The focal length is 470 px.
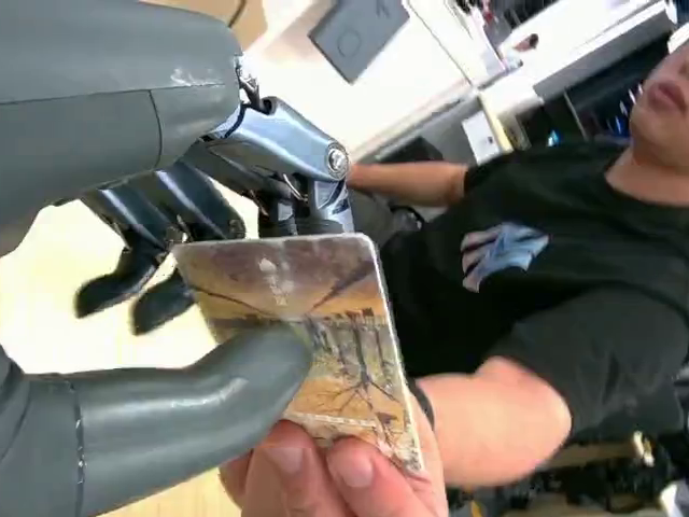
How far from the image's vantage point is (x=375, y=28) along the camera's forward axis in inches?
14.58

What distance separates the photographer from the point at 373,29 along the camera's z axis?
36.9 centimetres

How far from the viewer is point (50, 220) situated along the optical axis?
1.028 feet

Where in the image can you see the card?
(309, 324)

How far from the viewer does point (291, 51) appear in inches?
16.15

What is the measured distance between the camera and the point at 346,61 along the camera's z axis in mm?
370
